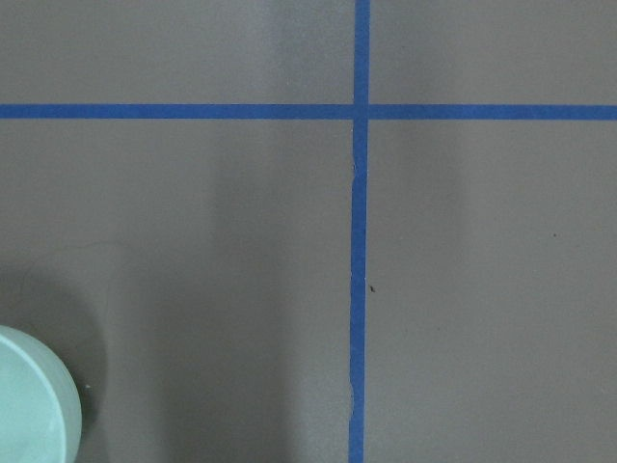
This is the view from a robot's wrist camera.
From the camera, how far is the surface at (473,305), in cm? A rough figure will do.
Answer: 30 cm
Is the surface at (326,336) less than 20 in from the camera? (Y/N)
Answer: Y
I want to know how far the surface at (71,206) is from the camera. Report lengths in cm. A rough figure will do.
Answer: 30 cm
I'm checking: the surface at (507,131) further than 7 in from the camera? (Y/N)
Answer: Y
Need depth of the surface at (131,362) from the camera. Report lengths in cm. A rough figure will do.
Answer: 31 cm
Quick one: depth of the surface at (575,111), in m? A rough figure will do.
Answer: 0.30 m
